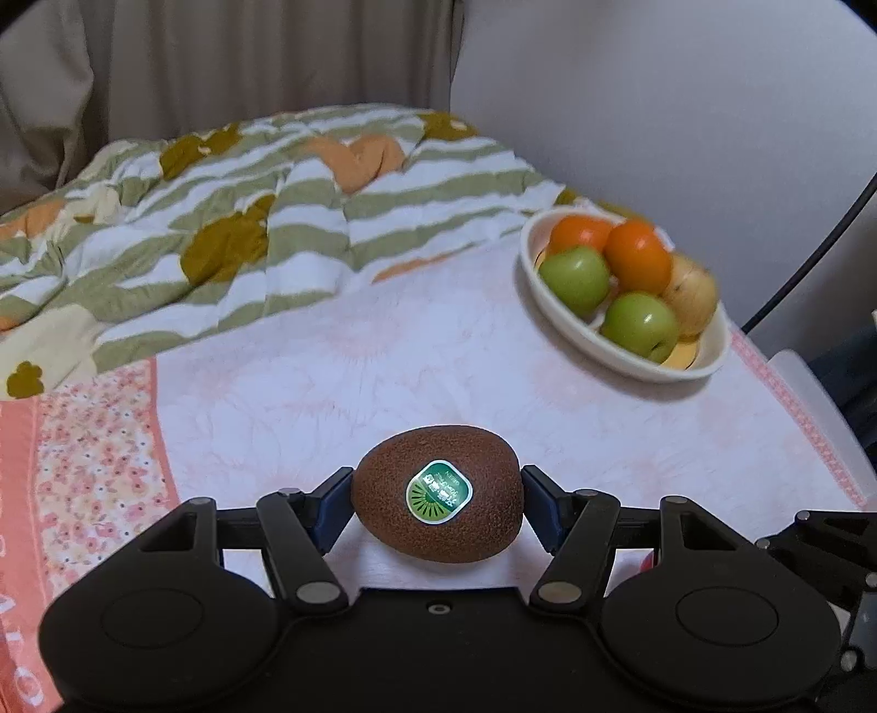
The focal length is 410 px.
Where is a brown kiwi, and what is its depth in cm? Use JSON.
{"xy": [439, 494], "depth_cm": 12.6}
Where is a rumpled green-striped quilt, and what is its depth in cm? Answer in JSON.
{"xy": [247, 220], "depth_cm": 57.1}
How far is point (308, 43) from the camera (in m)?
0.851
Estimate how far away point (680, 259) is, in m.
0.276
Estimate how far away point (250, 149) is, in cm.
74.3
